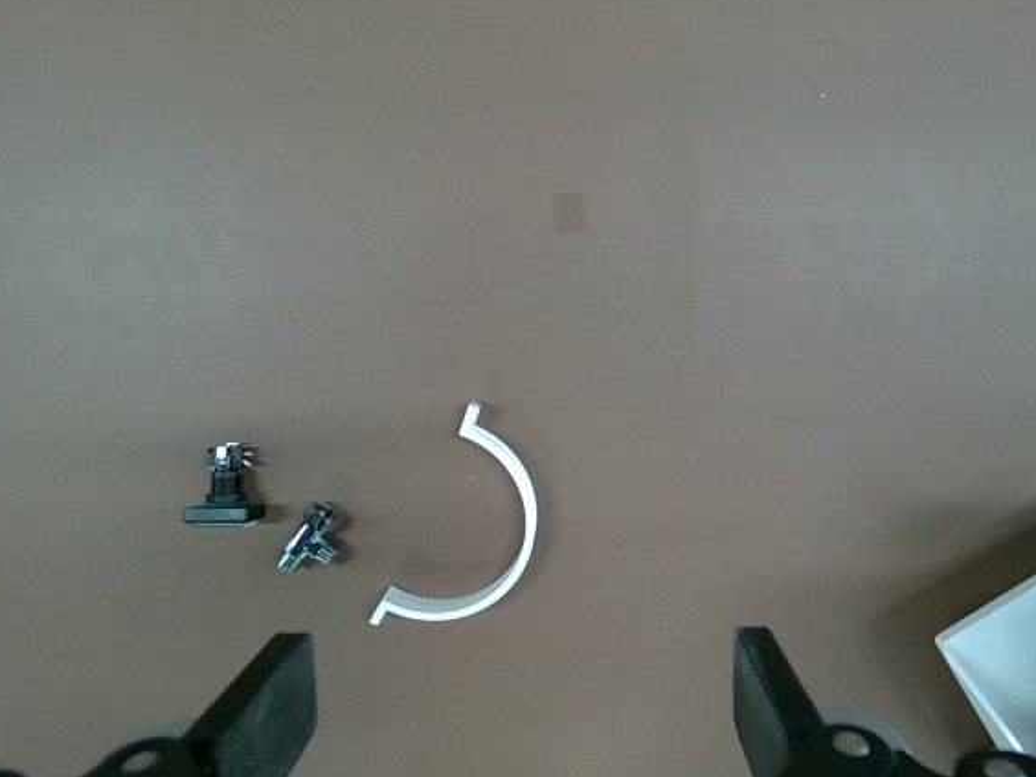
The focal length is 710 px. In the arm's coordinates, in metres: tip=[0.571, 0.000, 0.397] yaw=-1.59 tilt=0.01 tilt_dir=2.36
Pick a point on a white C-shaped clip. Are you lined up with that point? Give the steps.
White C-shaped clip: at (403, 603)
Going straight down, the gripper lands at: (565, 406)
Error right in the picture ≈ -0.133 m
Error up in the picture ≈ -0.156 m
Picture right, in the arm's axes = (cos(yaw), sin(yaw)) = (cos(-1.59), sin(-1.59)) = (-0.019, -1.000)
Picture up, in the arm's axes = (-sin(yaw), cos(yaw)) = (1.000, -0.019)
Move = error right · picture right + error up · picture up = -0.133 · (-0.019, -1.000) + (-0.156) · (1.000, -0.019) = (-0.153, 0.136) m
New position = tip + move = (0.571, 0.000) + (-0.153, 0.136) = (0.418, 0.136) m
Length of the move = √((-0.153)² + 0.136²) = 0.205 m
Lined up (within 0.02 m)? 0.205 ≥ 0.02, so no
